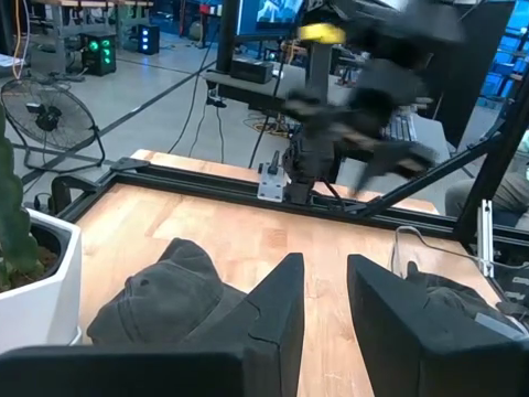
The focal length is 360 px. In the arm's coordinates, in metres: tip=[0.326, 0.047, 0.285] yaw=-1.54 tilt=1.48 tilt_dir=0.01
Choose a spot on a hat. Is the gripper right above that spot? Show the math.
Hat: pixel (173, 299)
Going straight down, the gripper lands: below the image
Error right in the image ≈ -0.101 m
Error up in the image ≈ 0.223 m
Image right, in the arm's axes = (cos(yaw), sin(yaw)) = (cos(-1.54), sin(-1.54)) = (0.031, -1.000)
Image up, in the arm's axes = (-sin(yaw), cos(yaw)) = (1.000, 0.031)
Move = error right * image right + error up * image up = -0.101 * (0.031, -1.000) + 0.223 * (1.000, 0.031) = (0.220, 0.108) m
New position = tip + move = (0.326, 0.047) + (0.220, 0.108) = (0.546, 0.155) m
Distance to move = sqrt(0.220^2 + 0.108^2) = 0.245 m
Lined up (within 0.02 m)? 0.245 >= 0.02, so no
